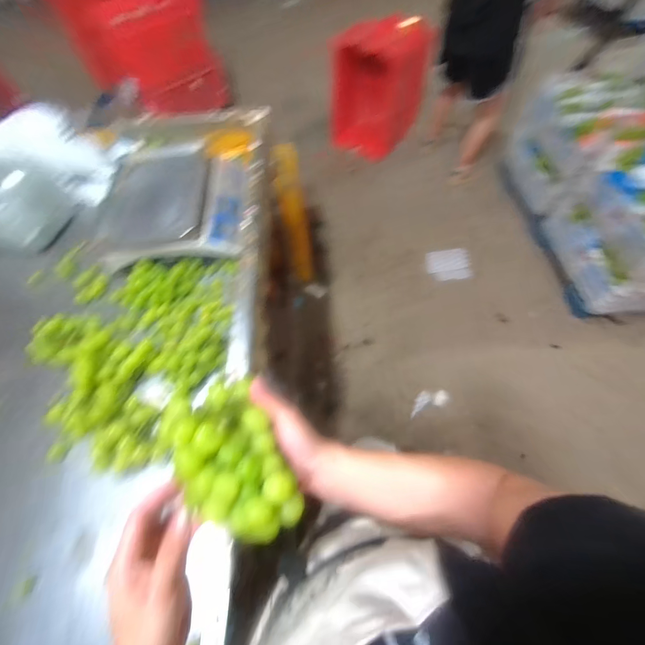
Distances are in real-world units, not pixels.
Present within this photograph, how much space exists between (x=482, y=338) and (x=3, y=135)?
5.855ft

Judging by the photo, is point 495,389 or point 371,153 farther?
point 371,153

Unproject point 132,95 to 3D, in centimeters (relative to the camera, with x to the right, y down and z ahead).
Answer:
(-115.8, -138.4, 186.5)

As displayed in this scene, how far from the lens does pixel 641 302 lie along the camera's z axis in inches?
49.50

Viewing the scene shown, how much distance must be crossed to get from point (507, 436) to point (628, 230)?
3.010ft

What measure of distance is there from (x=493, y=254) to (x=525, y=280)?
198mm

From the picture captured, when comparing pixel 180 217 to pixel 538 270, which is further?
pixel 538 270

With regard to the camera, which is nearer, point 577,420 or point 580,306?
point 577,420

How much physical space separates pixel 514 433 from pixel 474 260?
839mm

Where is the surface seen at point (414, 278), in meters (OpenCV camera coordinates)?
(0.496, -0.239, 1.650)

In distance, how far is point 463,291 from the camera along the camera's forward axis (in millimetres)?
1584

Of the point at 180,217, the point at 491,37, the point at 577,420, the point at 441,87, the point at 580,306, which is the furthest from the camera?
the point at 441,87

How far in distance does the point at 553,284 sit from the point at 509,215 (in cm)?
41.2

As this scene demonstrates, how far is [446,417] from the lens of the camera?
1346 millimetres

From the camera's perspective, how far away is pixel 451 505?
0.29 m

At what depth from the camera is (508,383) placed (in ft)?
4.44

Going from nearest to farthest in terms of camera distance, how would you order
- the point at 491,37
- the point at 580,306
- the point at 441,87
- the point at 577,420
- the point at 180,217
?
the point at 180,217
the point at 577,420
the point at 580,306
the point at 491,37
the point at 441,87

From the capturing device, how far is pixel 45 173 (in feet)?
2.66

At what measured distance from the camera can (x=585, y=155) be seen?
138.1 cm

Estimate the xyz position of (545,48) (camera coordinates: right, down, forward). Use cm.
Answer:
(117.4, -144.5, 160.9)

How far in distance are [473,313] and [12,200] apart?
1.81 metres

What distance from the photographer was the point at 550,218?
1.58 meters

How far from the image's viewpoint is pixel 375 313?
5.184 feet
